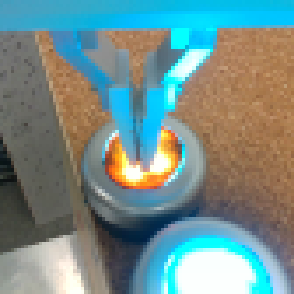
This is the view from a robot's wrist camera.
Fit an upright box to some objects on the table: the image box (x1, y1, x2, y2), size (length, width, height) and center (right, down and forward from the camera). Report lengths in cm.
1. round gray metal container: [80, 116, 206, 234]; [6.4, 5.4, 4.1]; [-0.2, 2.0, 20.0] cm

